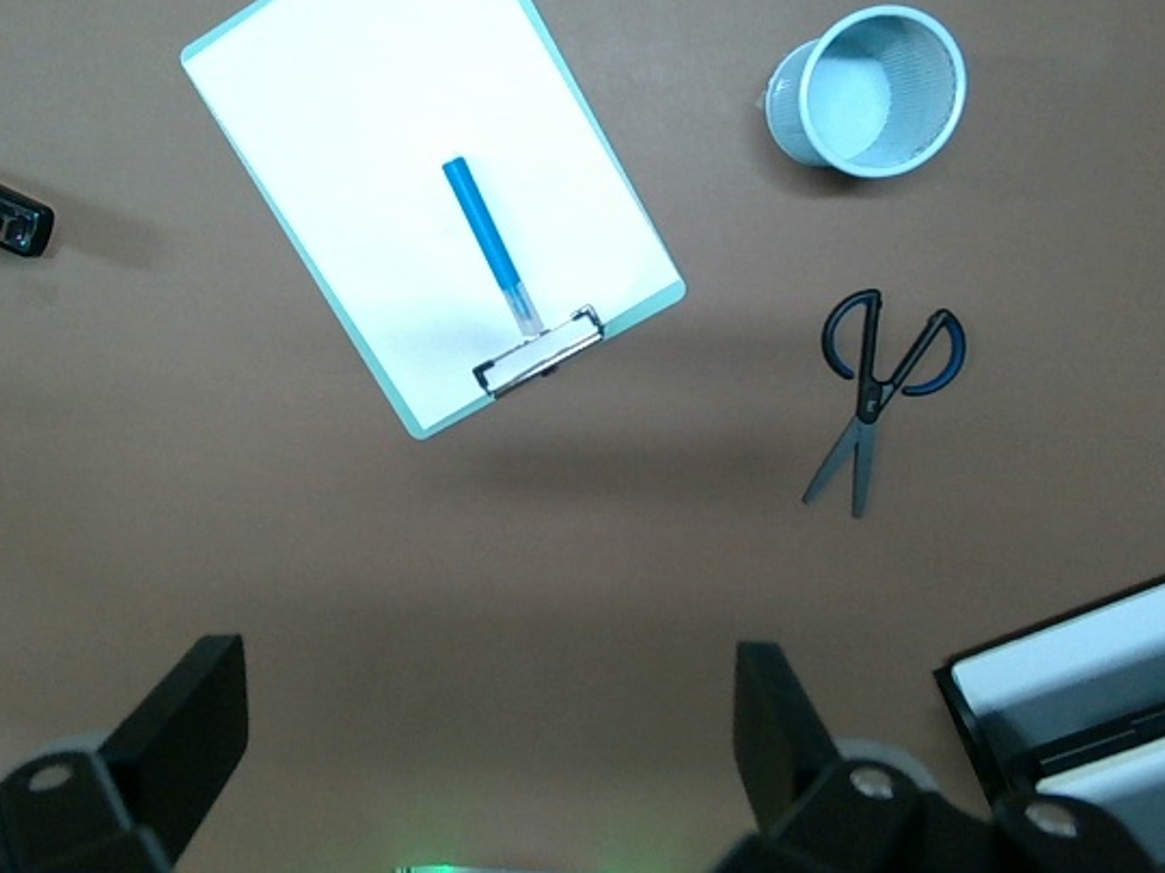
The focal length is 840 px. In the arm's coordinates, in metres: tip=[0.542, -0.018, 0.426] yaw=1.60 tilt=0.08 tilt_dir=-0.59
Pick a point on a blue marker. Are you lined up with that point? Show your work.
Blue marker: pixel (497, 257)
Spot straight below the gripper: (560, 334)
Gap right in the picture ≈ -0.041 m
Gap up in the picture ≈ 0.054 m
Picture right, in the arm's axes = (cos(yaw), sin(yaw)) = (cos(1.60), sin(1.60)) = (-0.029, 1.000)
Picture up, in the arm's axes = (-sin(yaw), cos(yaw)) = (-1.000, -0.029)
Move = gap right × picture right + gap up × picture up = -0.041 × (-0.029, 1.000) + 0.054 × (-1.000, -0.029) = (-0.053, -0.043) m
New position = tip + move = (0.542, -0.018) + (-0.053, -0.043) = (0.489, -0.061) m
Length of the move = √((-0.053)² + (-0.043)²) = 0.068 m
Lined up (within 0.02 m)? 0.068 ≥ 0.02, so no
